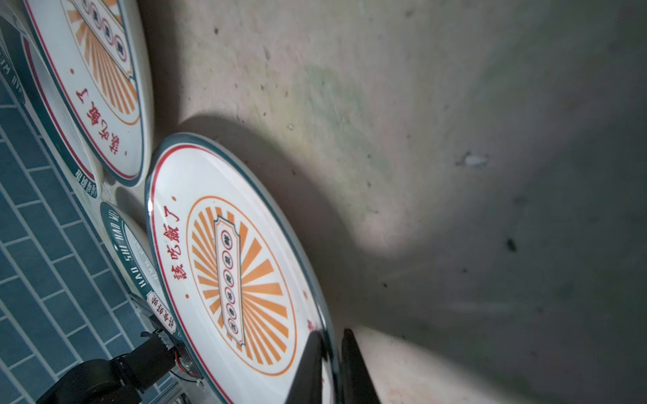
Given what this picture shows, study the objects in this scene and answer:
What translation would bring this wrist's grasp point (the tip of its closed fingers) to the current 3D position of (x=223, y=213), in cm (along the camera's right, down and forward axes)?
(-5.9, -4.8, 3.5)

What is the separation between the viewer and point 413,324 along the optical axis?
86 millimetres

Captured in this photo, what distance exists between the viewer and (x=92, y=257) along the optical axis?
55.8 cm

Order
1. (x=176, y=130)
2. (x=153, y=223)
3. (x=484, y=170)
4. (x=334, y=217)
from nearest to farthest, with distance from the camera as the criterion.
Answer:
(x=484, y=170) → (x=334, y=217) → (x=176, y=130) → (x=153, y=223)

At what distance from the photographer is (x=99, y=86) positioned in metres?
0.158

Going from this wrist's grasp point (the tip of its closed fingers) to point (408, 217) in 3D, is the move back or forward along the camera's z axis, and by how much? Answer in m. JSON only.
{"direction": "back", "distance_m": 0.021}

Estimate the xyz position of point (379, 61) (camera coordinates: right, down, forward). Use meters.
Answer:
(0.014, -0.038, 0.062)

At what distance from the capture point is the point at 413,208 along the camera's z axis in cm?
7.1

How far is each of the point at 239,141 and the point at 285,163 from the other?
0.029m

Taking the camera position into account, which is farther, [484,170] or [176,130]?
[176,130]

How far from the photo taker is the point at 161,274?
0.672ft

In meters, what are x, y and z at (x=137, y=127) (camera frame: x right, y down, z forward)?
(-0.120, -0.049, 0.143)

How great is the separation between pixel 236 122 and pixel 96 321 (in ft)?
2.459

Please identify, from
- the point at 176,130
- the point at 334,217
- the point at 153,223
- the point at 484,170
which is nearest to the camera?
the point at 484,170

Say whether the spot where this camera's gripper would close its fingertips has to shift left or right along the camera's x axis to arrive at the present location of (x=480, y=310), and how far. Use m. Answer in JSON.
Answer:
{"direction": "right", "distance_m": 0.048}

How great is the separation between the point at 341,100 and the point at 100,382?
473 millimetres

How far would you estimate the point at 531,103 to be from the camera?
4.9cm

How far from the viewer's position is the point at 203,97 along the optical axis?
0.362 ft

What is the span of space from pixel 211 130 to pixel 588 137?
0.136m

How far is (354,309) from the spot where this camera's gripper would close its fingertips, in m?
0.017

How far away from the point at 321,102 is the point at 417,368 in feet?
0.336

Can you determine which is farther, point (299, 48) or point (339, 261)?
point (339, 261)

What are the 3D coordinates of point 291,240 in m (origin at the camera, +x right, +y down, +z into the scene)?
(-0.013, 0.011, 0.085)

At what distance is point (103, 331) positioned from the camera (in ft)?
1.842

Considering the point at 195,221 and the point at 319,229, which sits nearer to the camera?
the point at 319,229

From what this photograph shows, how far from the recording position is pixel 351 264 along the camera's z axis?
0.306 feet

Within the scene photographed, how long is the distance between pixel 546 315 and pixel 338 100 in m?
0.081
